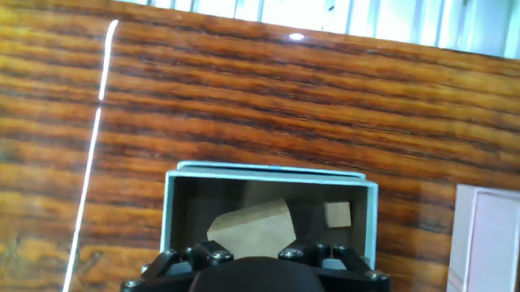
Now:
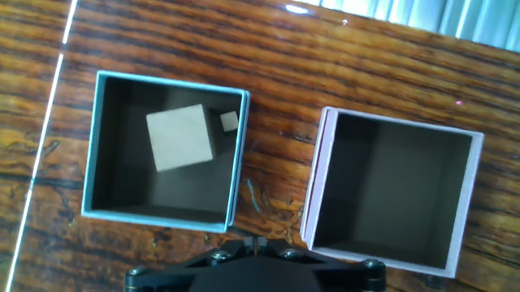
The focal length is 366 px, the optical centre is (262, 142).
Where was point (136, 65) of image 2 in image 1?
[200, 144]
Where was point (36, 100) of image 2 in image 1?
[69, 200]
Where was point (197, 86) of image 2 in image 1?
[303, 178]
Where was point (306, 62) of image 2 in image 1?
[427, 123]
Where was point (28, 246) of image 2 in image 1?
out of view
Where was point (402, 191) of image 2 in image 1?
out of view
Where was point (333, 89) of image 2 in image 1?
[468, 157]
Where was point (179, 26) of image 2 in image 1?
[253, 88]
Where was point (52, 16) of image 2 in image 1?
[85, 89]
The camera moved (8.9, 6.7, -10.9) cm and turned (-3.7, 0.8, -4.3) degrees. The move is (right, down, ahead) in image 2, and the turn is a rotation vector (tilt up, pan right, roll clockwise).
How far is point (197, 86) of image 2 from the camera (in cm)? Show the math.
In image 1: (303, 178)
Lens distortion: small
Corrected for the turn = (303, 178) rotated by (3.7, -0.8, 4.3) degrees = (296, 157)
Parallax in x = 296 - 197 = 99 px
Pixels from centre = 296 - 262 = 34 px
Depth = (focal length * move right - pixels from centre * move ahead) / parallax = (366 * 8.9 - 34 * (-10.9)) / 99 = (3257.4 - (-370.6)) / 99 = 3628 / 99 = 36.6 cm
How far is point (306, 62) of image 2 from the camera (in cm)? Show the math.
In image 1: (427, 123)
Lens distortion: small
Corrected for the turn = (427, 123) rotated by (3.7, -0.8, 4.3) degrees = (423, 112)
Parallax in x = 423 - 306 = 117 px
Pixels from centre = 423 - 262 = 161 px
Depth = (focal length * move right - pixels from centre * move ahead) / parallax = (366 * 8.9 - 161 * (-10.9)) / 117 = (3257.4 - (-1754.9)) / 117 = 5012.3 / 117 = 42.8 cm
